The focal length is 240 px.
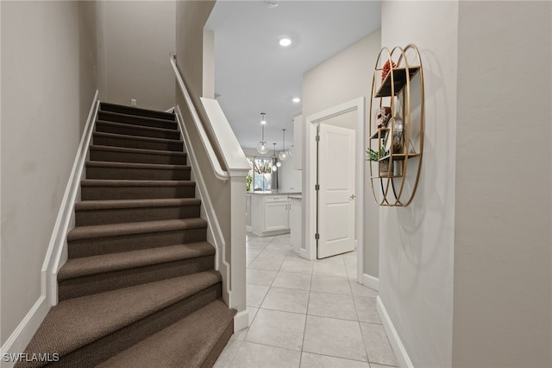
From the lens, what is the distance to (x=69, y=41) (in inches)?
75.5

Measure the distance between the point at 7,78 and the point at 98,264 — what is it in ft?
3.59

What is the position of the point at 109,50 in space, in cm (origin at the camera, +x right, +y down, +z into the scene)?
(-312, -250, 453)

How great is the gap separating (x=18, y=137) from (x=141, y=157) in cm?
174

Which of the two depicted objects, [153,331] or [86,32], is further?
[86,32]

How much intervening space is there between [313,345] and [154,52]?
5.67 metres

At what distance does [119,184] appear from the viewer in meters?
2.23

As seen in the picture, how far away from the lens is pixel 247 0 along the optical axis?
84.0 inches

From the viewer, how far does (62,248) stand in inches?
59.9

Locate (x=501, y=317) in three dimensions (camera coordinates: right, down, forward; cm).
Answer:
(75, 44, 80)

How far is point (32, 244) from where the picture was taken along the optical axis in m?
1.21

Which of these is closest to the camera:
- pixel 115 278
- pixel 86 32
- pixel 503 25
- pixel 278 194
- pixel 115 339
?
pixel 503 25

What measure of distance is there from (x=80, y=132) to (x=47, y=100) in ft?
3.15

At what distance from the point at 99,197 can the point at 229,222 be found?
129 centimetres

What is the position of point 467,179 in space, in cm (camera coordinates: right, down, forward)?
(71, -2, 89)

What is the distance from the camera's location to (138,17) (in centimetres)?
471

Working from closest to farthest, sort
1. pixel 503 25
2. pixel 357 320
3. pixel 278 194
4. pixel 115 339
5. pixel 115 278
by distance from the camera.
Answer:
pixel 503 25 < pixel 115 339 < pixel 115 278 < pixel 357 320 < pixel 278 194

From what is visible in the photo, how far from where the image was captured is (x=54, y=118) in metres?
1.55

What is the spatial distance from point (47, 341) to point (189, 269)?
87 centimetres

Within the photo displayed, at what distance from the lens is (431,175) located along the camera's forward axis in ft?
3.70

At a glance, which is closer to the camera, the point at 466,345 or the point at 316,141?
the point at 466,345

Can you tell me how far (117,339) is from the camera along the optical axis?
126cm
